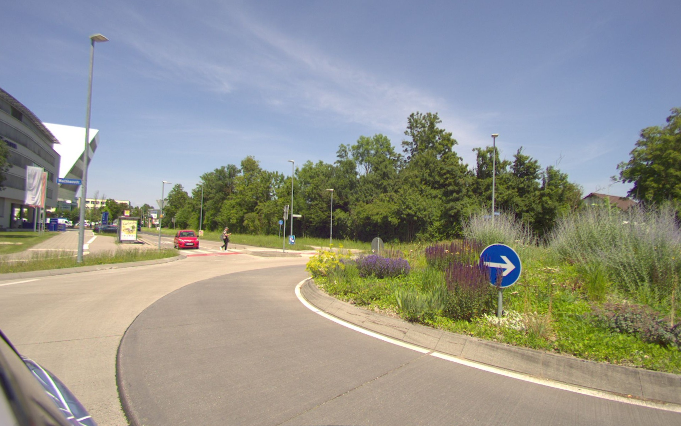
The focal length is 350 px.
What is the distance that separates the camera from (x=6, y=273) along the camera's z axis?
1084cm

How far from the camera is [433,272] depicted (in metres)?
8.96

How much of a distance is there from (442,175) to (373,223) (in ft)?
31.0

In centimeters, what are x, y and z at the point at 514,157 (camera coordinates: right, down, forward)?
(1734, -517, 3432)

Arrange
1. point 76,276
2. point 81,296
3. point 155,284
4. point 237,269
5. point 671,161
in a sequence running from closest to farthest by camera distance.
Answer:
point 81,296, point 155,284, point 76,276, point 237,269, point 671,161

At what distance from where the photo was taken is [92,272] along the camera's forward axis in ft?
41.8

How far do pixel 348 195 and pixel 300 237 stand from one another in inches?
503

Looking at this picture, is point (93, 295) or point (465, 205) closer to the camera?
point (93, 295)

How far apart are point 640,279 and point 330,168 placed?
5052 cm

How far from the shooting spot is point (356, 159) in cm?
5807

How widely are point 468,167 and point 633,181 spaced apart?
16.1m

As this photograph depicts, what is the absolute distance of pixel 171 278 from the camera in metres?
11.9

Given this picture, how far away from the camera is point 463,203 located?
35.5 meters

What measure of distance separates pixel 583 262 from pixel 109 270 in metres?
15.2

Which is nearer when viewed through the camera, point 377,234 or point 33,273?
point 33,273

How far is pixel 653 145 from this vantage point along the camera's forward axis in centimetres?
3757

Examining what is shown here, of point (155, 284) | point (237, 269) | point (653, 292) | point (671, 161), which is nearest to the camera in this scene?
point (653, 292)

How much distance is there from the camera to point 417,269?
9577mm

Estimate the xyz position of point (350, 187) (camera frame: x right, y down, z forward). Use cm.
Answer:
(189, -302, 4453)

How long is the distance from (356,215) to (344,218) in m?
4.14

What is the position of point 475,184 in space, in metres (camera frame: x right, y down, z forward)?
(14.59, -2.74, 36.68)

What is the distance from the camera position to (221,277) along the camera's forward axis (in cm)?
1206

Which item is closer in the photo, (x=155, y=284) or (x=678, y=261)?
(x=678, y=261)
